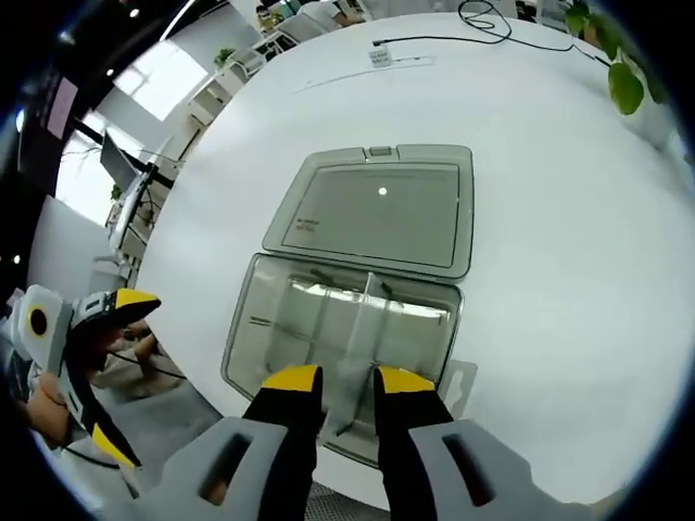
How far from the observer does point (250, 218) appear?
283mm

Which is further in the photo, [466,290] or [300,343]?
[300,343]

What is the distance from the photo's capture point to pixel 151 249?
47.8cm

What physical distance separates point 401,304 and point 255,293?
0.122 metres

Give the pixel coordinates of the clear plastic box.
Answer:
(245, 326)

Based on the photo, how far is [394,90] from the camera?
0.260m

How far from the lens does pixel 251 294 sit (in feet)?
0.601

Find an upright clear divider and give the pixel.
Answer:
(363, 326)

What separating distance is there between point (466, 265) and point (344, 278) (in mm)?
91

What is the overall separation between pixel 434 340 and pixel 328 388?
0.093 m

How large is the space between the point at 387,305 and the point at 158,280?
509 millimetres

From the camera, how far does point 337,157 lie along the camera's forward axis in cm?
21.1

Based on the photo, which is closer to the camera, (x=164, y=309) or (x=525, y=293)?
(x=525, y=293)

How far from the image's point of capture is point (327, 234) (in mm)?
183

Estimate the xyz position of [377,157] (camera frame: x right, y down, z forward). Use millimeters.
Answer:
(26, -98, 193)

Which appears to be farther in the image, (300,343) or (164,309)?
(164,309)

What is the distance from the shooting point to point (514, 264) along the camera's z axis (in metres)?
0.141

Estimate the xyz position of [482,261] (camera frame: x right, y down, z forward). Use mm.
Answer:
(102, -3, 154)

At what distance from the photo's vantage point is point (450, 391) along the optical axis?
99 mm
